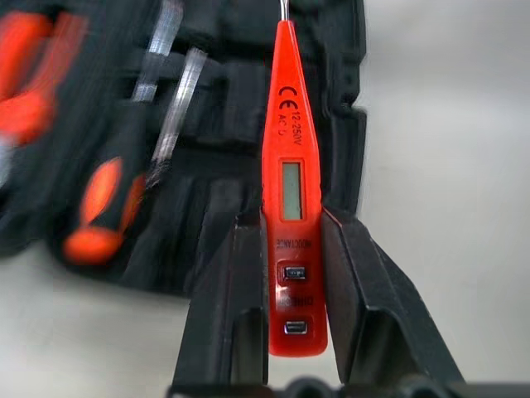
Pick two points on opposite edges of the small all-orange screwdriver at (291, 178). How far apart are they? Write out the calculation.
True size ≈ 1.7 cm
Opposite edges: (261, 180), (320, 177)
Apparent size = √((320 - 261)² + (180 - 177)²) = 59 px
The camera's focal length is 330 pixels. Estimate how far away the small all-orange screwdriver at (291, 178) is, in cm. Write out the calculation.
Distance from the camera = focal length × true size / apparent size = 330 × 1.7 / 59 = 9.5 cm
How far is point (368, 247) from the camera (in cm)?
7.3
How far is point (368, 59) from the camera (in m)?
0.205
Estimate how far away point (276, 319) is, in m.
0.086
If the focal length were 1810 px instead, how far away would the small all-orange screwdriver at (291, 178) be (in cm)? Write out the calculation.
Distance from the camera = focal length × true size / apparent size = 1810 × 1.7 / 59 = 52.2 cm
